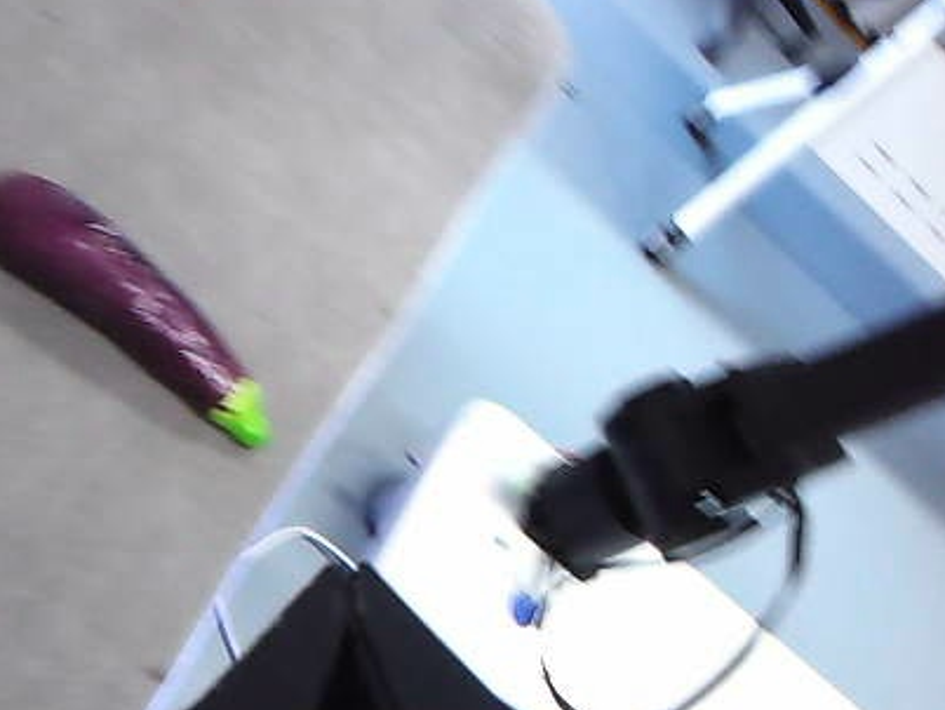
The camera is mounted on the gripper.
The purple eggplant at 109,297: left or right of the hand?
Left

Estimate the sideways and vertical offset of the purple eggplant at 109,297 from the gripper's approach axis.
Left 0.109 m and down 0.062 m

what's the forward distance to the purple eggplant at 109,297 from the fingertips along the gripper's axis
About 0.363 m

